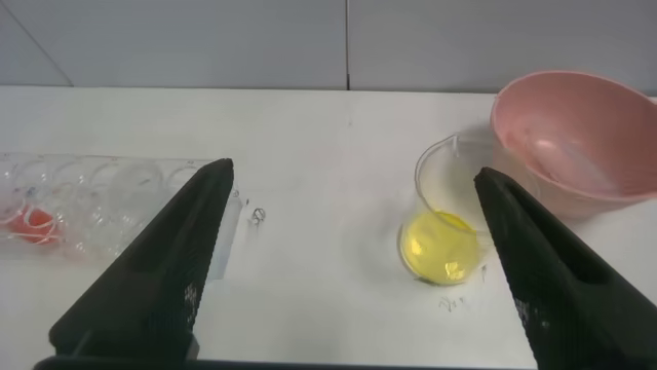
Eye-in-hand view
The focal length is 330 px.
pixel column 406, row 271 / the pink bowl @ column 575, row 134 distance:
9.1in
farther target (pixel column 472, row 321, the pink bowl @ column 575, row 134):
the pink bowl @ column 575, row 134
line length pixel column 472, row 321 to pixel column 331, row 167:
7.9in
Distance (pixel column 320, row 89, pixel column 441, row 167):
7.5in
pixel column 331, row 167 z-depth:
14.6in
measured depth of pixel column 406, row 271:
11.7in
